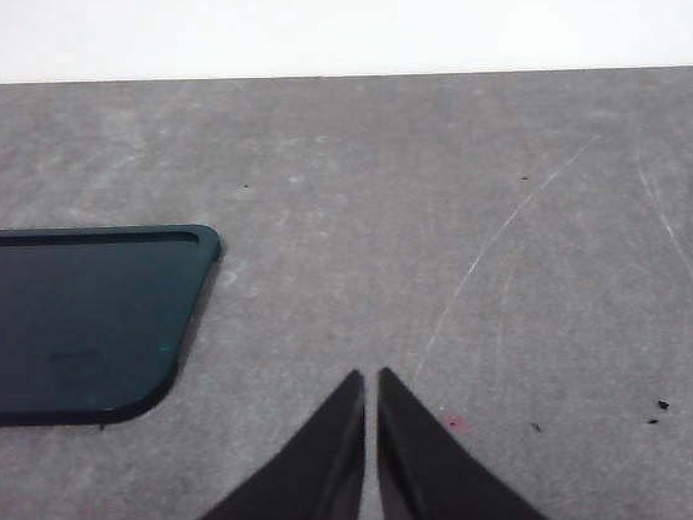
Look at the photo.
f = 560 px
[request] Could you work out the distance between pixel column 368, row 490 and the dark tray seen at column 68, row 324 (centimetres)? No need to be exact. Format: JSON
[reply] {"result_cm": 19}
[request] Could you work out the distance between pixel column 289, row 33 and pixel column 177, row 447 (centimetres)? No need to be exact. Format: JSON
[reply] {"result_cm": 52}
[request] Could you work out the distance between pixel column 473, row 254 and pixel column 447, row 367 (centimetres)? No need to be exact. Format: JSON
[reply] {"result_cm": 10}
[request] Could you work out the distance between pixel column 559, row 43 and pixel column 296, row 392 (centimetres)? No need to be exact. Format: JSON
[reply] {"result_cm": 56}
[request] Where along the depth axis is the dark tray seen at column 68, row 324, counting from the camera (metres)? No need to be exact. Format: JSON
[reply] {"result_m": 0.32}
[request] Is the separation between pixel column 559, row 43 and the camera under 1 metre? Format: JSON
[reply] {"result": true}
